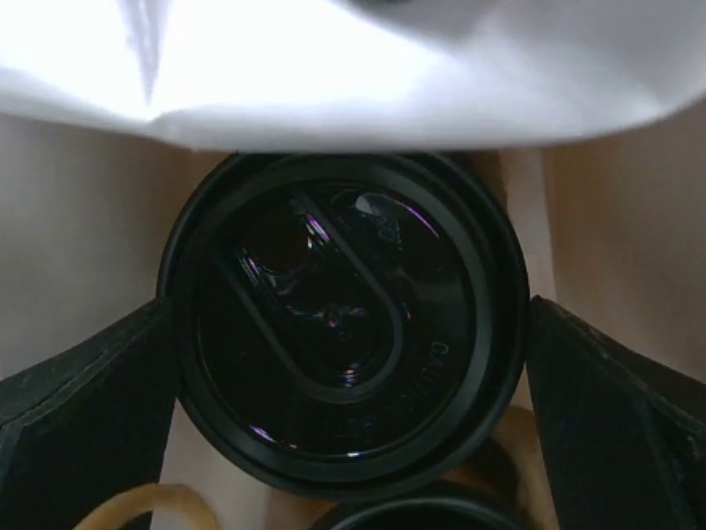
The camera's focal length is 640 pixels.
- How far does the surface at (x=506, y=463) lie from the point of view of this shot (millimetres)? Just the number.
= 164
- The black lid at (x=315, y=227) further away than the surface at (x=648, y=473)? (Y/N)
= Y
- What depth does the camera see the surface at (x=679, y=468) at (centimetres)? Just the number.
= 7.8
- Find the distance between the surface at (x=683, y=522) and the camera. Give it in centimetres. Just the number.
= 7.7
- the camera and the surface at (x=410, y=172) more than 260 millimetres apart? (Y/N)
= N
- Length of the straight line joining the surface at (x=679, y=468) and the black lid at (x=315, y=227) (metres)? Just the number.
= 0.081
